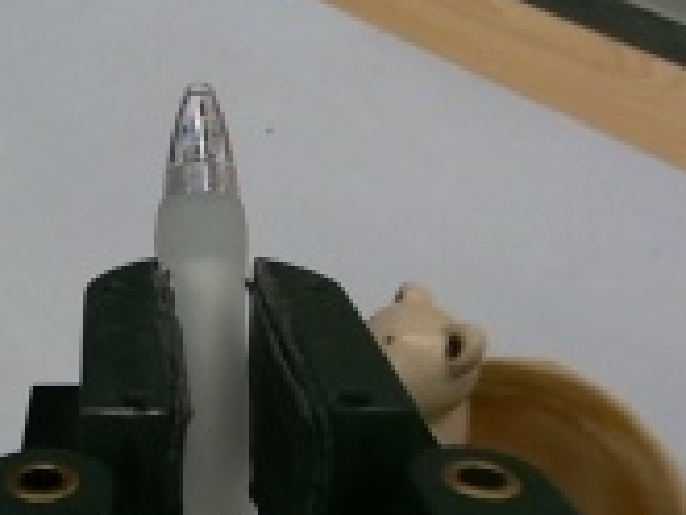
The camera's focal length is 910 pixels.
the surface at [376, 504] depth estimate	3.0 inches
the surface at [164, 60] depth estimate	17.2 inches
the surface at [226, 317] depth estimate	3.7 inches
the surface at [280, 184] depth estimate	15.0 inches
